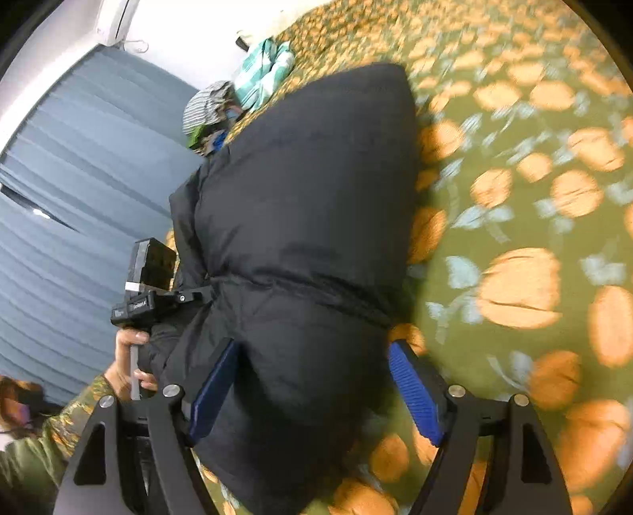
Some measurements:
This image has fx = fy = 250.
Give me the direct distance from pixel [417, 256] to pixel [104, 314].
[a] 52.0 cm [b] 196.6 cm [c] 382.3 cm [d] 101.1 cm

[b] 196.6 cm

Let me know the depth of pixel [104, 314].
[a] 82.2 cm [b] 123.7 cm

[b] 123.7 cm

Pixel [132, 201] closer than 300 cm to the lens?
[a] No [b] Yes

[b] Yes

